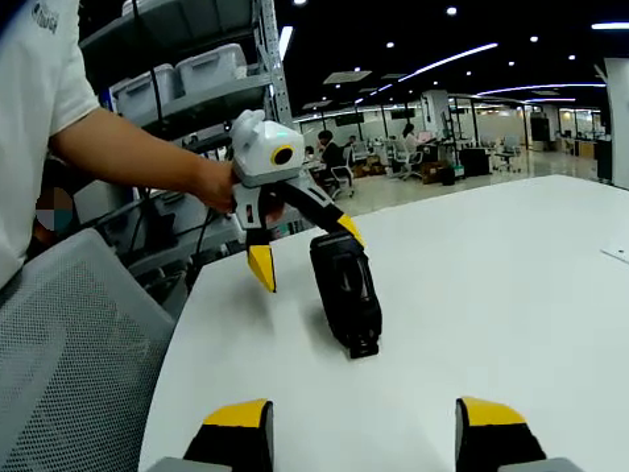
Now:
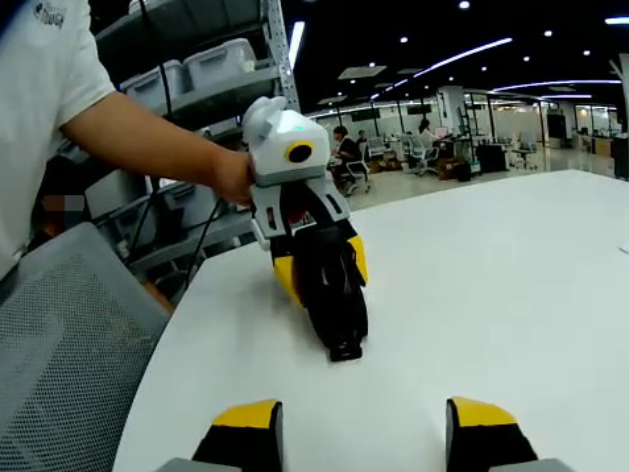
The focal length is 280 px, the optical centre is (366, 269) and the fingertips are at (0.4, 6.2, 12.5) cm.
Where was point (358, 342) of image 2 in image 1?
[375, 340]
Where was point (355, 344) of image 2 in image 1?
[372, 342]
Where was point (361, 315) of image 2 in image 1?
[376, 317]
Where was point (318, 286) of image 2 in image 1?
[338, 292]
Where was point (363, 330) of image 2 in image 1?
[378, 330]
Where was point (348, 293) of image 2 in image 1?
[365, 297]
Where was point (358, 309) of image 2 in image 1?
[373, 311]
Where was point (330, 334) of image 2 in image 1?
[347, 334]
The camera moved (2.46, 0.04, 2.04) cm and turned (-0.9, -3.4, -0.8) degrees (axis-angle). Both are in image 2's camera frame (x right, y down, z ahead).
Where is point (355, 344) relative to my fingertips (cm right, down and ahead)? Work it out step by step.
Match in image 1: (372, 342)
Lens distortion: small
With the camera's turn undone = (372, 342) rotated by (0.9, 3.4, 0.8) degrees = (388, 338)
Parallax in x = 388 - 355 = 33 px
Pixels from centre = 388 - 366 = 22 px
Depth = (focal length × move right - pixels from centre × move ahead) / parallax = (280 × 2.46 - 22 × 2.04) / 33 = (688.8 - 44.88) / 33 = 643.92 / 33 = 19.5 cm
Right of the camera ≈ -0.8 cm
Down from the camera ≈ 5.4 cm
Offset = (right, down, depth) - fingertips = (-0.8, 5.4, 19.5) - (0.4, 6.2, 12.5) = (-1.2, -0.8, 7.0) cm
Between the fingers? no
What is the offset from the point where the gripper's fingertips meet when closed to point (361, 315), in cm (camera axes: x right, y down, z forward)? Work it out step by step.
Match in image 1: (376, 317)
Lens distortion: small
With the camera's turn undone = (376, 317) rotated by (0.9, 3.4, 0.8) degrees = (392, 313)
Parallax in x = 392 - 361 = 31 px
Pixels from centre = 392 - 366 = 26 px
Depth = (focal length × move right - pixels from centre × move ahead) / parallax = (280 × 2.46 - 26 × 2.04) / 31 = (688.8 - 53.04) / 31 = 635.76 / 31 = 20.5 cm
Right of the camera = (x - centre x) × depth / focal length = (361 - 366) × 20.5 / 280 = -0.4 cm
Down from the camera = (y - centre y) × depth / focal length = (315 - 269) × 20.5 / 280 = 3.4 cm
Offset = (right, down, depth) - fingertips = (-0.4, 3.4, 20.5) - (0.4, 6.2, 12.5) = (-0.8, -2.8, 8.0) cm
Between the fingers? no
